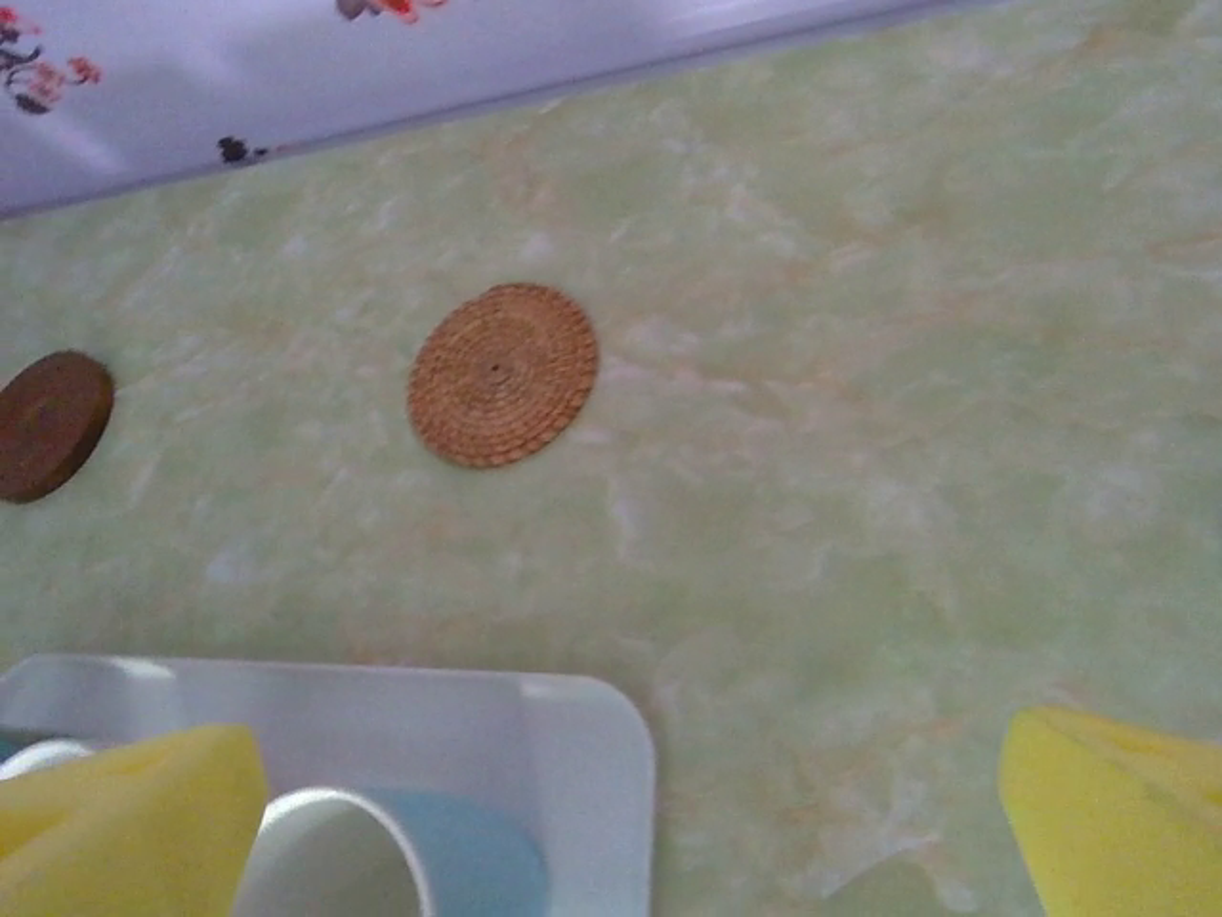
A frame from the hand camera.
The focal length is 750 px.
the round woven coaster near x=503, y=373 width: 4 inches.
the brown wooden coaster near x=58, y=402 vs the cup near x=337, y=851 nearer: The cup.
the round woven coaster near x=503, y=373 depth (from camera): 15 inches.
